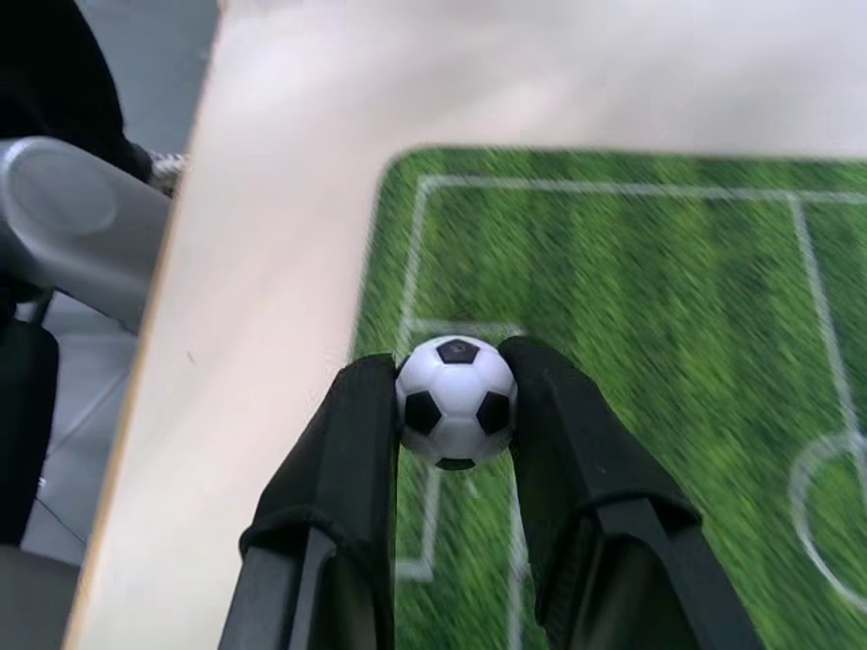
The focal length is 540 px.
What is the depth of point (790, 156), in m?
0.144
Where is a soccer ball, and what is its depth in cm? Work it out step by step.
Position in the image: (458, 402)
Edges: (456, 336), (456, 469)
Size in pixels = 469 - 336 = 133 px
Real size ~ 2.2 cm
Distance from the camera = focal length * real size / size in pixels = 540 * 2.2 / 133 = 8.9 cm
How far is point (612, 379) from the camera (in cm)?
12.4
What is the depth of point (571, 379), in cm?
8.0
